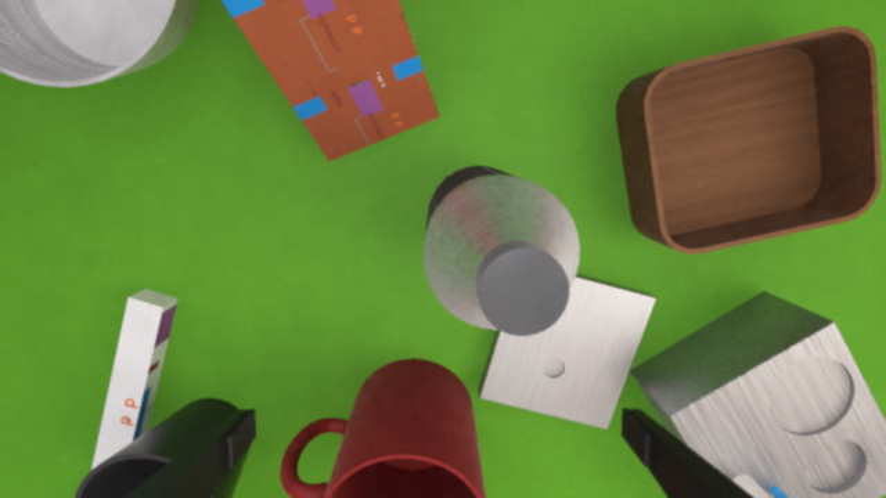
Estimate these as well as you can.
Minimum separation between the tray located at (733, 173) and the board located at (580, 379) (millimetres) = 37
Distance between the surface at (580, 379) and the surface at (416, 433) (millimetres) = 141
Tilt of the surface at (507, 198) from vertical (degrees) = 30
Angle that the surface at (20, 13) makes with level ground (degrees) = 72
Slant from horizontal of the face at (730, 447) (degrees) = 0
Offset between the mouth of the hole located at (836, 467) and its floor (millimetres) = 6
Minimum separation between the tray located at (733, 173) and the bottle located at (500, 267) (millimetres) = 69
